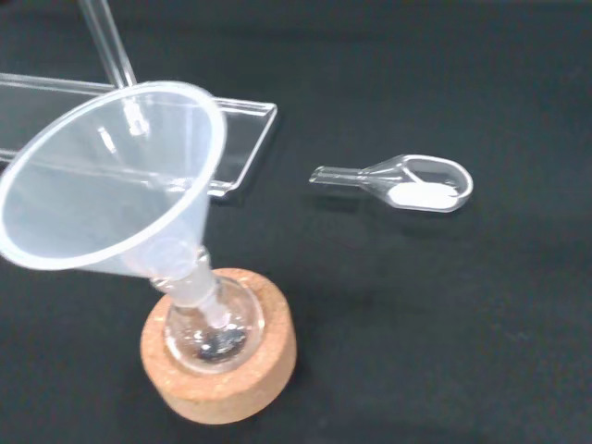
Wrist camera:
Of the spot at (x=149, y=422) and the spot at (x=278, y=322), the spot at (x=149, y=422) is lower.
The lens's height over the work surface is 28.7 centimeters.
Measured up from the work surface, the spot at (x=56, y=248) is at 13.1 centimeters.
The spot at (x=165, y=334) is 3.9 centimeters above the work surface.
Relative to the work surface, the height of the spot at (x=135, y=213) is 11.2 centimeters.
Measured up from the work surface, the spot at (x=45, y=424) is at 0.0 centimeters.
